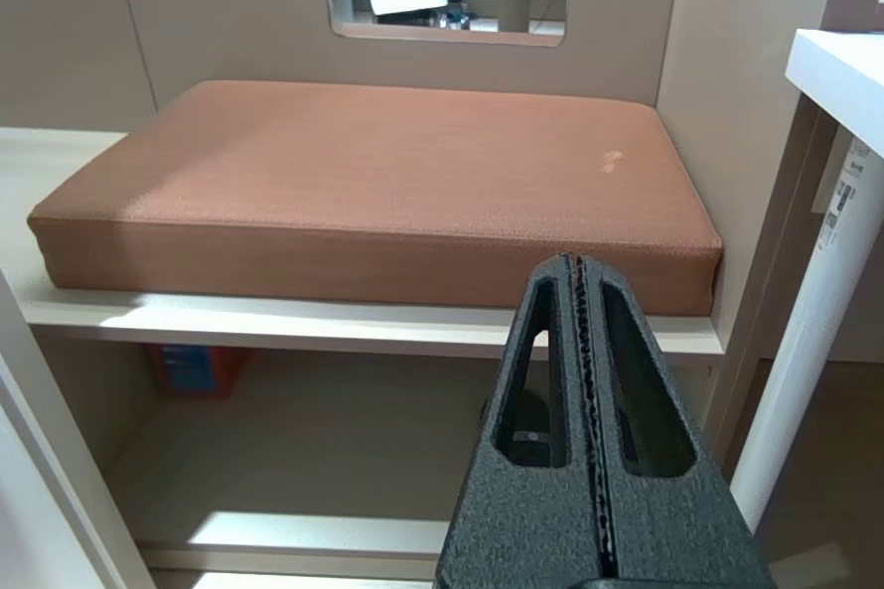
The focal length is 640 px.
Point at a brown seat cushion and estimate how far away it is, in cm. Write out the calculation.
Pixel: (338, 192)
Edge pixels: (67, 180), (702, 208)
Size in the image = √((702 − 67)² + (208 − 180)²) = 636 px
True size ≈ 64.1 cm
Distance = focal length × true size ÷ size in the image = 640 × 64.1 ÷ 636 = 64.5 cm
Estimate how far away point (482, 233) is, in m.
0.604
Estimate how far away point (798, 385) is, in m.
0.536
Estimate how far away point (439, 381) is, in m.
1.031
